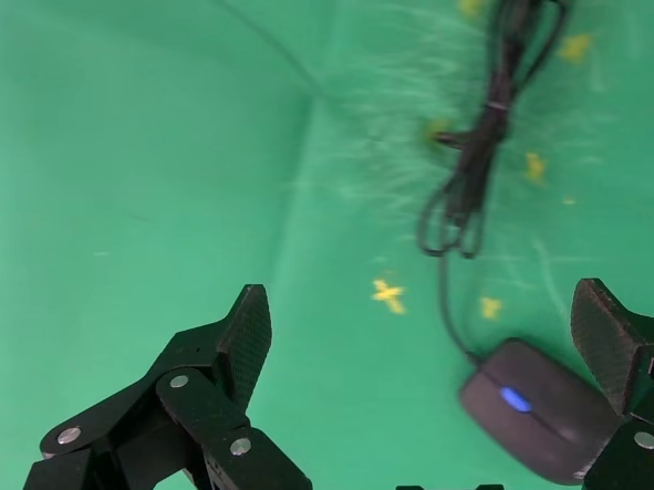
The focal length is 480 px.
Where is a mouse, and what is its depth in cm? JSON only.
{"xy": [537, 408], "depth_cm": 26.5}
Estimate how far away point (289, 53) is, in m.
0.21
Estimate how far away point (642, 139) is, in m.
0.24
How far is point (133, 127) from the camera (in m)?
0.21
